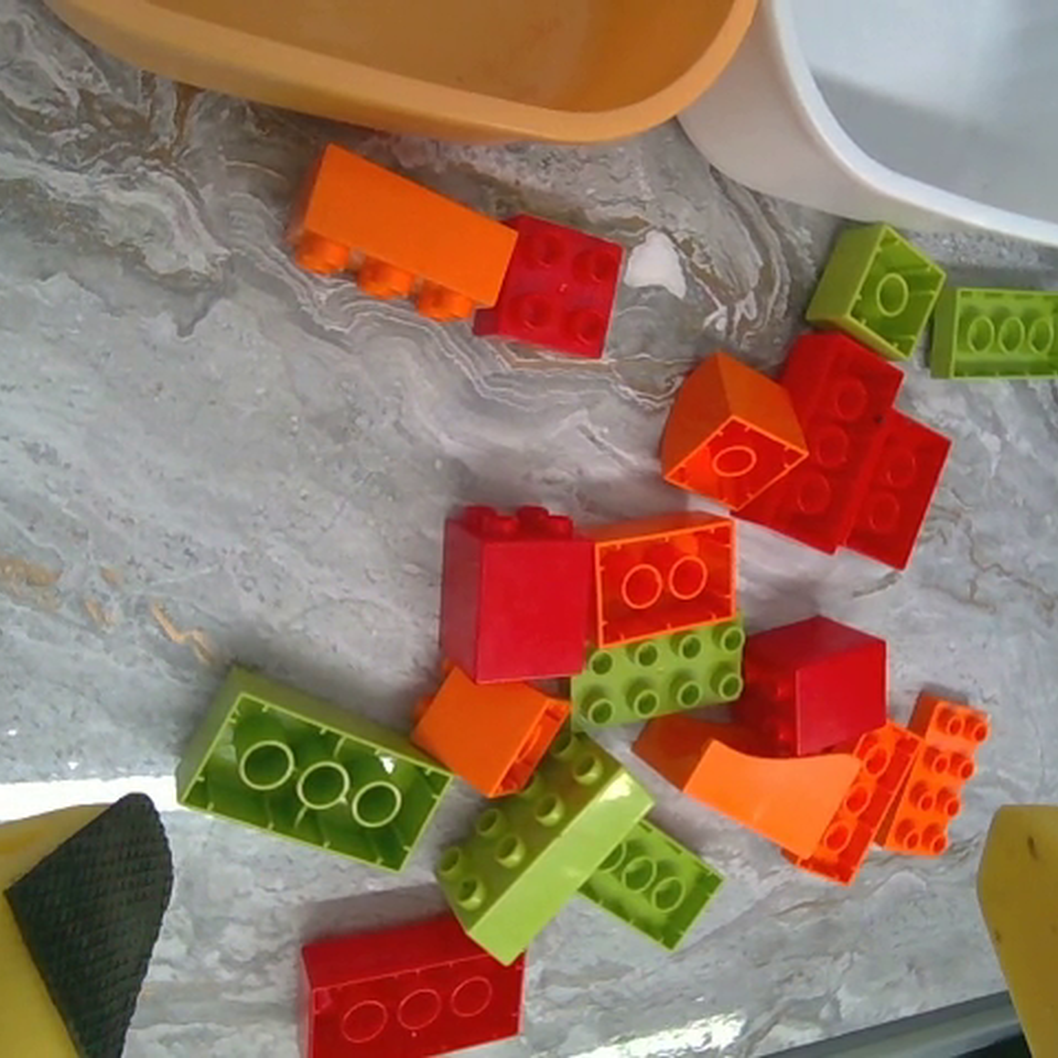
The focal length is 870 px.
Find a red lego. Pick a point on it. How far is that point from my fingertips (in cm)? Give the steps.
Where the fingertips would meet: at (565, 855), depth ≈ 9.3 cm
Red lego: at (565, 270), depth ≈ 22.8 cm
Forward = object depth - fingertip depth = 22.8 - 9.3 = 13.5 cm
Right of the fingertips ≈ 0.2 cm
Down from the fingertips ≈ -10.4 cm
Distance = √(forward² + right² + down²) = √(13.5² + 0.2² + (-10.4)²) = 17.0 cm
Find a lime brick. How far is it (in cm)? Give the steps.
Position in the image: (281, 761)
Edge pixels: (198, 730), (426, 824)
Size in the image = √((426 - 198)² + (824 - 730)²) = 247 px
Physical size ≈ 6.6 cm
Depth = focal length · physical size / size in the image = 870 · 6.6 / 247 = 23.2 cm
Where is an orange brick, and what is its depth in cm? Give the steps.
Position in the image: (369, 221)
Edge pixels: (301, 198), (499, 290)
Size in the image = √((499 - 301)² + (290 - 198)²) = 218 px
Physical size ≈ 4.9 cm
Depth = focal length · physical size / size in the image = 870 · 4.9 / 218 = 19.6 cm
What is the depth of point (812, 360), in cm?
27.1
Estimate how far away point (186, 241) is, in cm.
20.6
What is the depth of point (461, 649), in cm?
23.5
